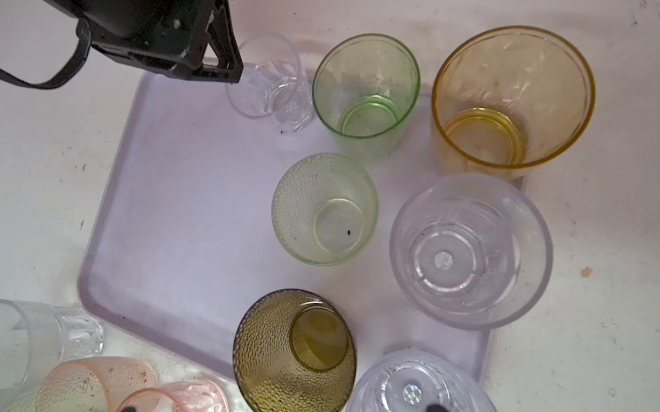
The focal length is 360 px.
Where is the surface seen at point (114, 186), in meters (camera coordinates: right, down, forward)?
(-0.236, -0.020, 0.366)

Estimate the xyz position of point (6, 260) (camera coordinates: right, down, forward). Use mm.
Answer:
(-388, 61, 379)

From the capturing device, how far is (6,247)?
0.382 m

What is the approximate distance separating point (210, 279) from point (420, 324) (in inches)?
7.43

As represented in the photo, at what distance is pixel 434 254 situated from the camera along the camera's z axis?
0.995ft

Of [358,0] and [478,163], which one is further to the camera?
[358,0]

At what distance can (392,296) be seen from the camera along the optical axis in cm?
30.7

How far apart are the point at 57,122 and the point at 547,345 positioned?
0.539 metres

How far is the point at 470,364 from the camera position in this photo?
0.948ft

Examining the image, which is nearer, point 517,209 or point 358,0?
point 517,209

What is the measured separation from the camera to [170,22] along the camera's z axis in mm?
189

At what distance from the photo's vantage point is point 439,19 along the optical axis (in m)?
0.350

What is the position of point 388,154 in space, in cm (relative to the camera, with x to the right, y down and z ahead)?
(4.8, -4.1, 32.8)

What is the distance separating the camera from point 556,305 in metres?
0.291

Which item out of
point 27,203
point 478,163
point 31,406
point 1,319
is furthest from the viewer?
point 27,203

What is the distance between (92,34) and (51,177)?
10.60 inches

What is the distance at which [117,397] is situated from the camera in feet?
0.842

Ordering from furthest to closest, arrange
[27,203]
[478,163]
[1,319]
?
1. [27,203]
2. [1,319]
3. [478,163]

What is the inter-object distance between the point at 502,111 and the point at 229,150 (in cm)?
24.0

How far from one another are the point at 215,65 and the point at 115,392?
24.9 centimetres

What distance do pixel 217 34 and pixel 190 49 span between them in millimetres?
80

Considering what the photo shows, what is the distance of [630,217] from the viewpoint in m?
0.297
